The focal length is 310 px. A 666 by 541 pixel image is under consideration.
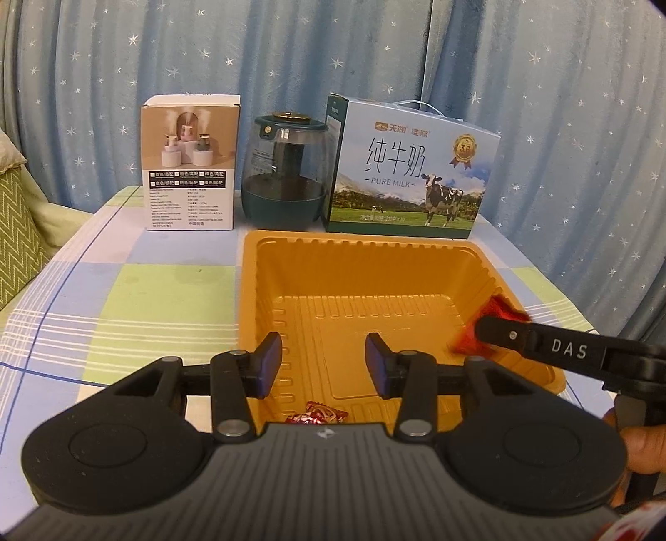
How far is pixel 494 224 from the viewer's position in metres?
0.720

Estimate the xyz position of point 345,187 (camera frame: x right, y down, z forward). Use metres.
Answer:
(0.030, -0.109, 0.441)

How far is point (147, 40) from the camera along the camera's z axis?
552mm

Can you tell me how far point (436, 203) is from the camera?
48.5 centimetres

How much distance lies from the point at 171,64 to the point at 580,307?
1514 millimetres

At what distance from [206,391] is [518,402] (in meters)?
0.093

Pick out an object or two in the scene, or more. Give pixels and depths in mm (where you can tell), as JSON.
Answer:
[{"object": "blue milk carton", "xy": [408, 175], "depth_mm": 448}, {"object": "dark green glass jar", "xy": [287, 175]}, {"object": "white product box", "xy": [190, 166], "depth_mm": 375}, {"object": "orange plastic tray", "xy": [458, 266], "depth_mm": 354}, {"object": "dark red foil candy", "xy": [315, 418]}]

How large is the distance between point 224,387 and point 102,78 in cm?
102.7

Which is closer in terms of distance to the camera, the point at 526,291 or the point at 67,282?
the point at 67,282

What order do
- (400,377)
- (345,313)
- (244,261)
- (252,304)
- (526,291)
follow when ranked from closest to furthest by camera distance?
1. (400,377)
2. (252,304)
3. (244,261)
4. (345,313)
5. (526,291)

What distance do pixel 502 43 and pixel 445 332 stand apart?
2.093 ft

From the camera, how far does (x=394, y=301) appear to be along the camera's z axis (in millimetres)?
352

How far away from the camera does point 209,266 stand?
1.192 feet

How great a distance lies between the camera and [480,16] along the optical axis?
442 millimetres

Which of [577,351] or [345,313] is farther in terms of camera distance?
[345,313]

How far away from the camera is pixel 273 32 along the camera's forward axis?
1.776 feet

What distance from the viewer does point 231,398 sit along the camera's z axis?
7.2 cm

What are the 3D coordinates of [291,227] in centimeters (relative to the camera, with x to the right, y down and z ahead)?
(-4.8, -5.1, 44.3)
